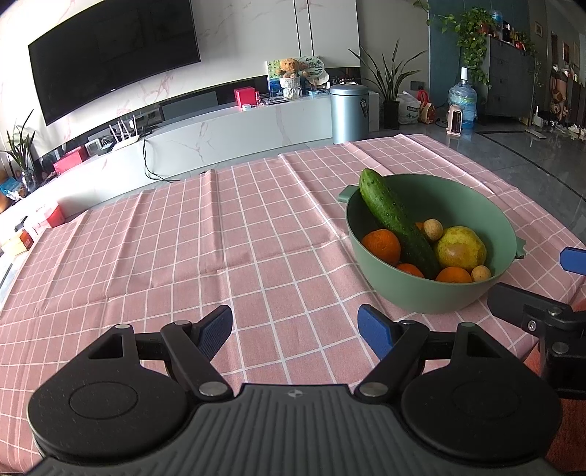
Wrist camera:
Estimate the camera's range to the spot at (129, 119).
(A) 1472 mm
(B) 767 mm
A

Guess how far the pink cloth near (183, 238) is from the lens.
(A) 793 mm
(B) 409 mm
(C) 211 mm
B

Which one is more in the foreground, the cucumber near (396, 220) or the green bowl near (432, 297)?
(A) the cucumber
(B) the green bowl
B

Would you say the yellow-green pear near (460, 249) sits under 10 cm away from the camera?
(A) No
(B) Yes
A

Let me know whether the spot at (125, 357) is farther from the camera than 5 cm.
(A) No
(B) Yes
B

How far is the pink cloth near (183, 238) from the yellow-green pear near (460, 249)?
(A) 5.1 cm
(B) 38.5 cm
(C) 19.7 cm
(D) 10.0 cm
B

